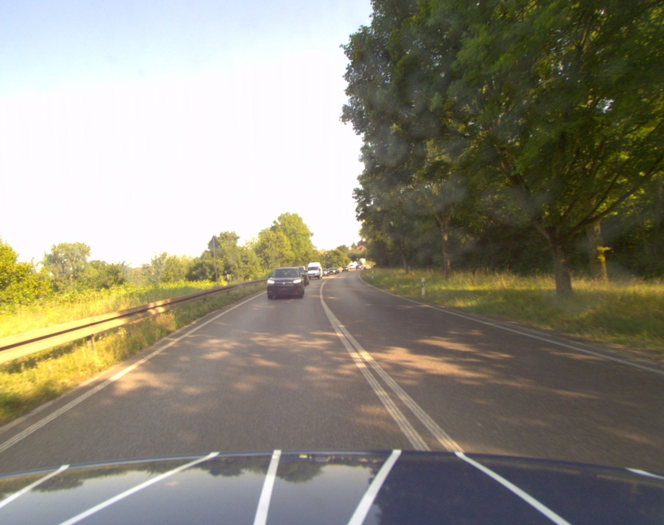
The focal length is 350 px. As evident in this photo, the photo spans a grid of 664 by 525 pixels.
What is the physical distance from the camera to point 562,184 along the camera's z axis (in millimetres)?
12488

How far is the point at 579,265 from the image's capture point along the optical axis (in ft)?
95.9

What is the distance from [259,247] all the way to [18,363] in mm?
65987

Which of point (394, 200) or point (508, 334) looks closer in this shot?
point (508, 334)

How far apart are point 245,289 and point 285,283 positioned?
5508 mm

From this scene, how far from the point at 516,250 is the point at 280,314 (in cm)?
3366

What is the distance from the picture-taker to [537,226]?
48.1 ft

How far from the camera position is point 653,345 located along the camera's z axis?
7676 millimetres

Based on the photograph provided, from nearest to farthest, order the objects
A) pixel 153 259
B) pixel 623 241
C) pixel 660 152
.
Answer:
pixel 660 152, pixel 623 241, pixel 153 259

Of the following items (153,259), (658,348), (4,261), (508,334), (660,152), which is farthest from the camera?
(153,259)

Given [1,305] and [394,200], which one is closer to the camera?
[1,305]

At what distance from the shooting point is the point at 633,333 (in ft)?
27.6

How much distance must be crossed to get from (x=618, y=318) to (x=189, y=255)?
183ft

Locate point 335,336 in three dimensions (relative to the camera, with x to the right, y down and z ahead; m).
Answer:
(0.00, 1.76, 8.50)

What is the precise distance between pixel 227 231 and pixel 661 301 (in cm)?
4921

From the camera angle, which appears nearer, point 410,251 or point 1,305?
point 1,305

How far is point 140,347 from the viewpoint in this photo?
6931 millimetres

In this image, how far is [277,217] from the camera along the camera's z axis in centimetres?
7899

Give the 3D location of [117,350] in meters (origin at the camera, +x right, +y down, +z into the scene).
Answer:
(-4.10, 1.67, 6.13)

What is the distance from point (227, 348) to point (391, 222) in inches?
1314

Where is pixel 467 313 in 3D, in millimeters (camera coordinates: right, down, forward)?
(4383, 1702, 12632)

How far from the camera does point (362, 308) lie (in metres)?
14.2

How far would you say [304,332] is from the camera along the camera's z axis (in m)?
9.03
